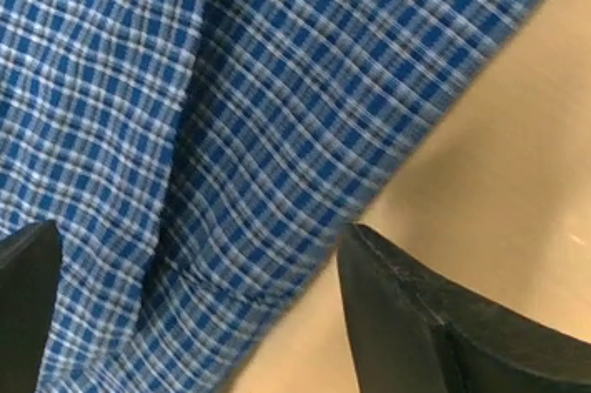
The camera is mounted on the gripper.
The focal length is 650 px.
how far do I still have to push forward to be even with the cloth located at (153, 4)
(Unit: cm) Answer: Something like 4.8 centimetres.
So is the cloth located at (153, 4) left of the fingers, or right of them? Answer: Left for the cloth located at (153, 4).
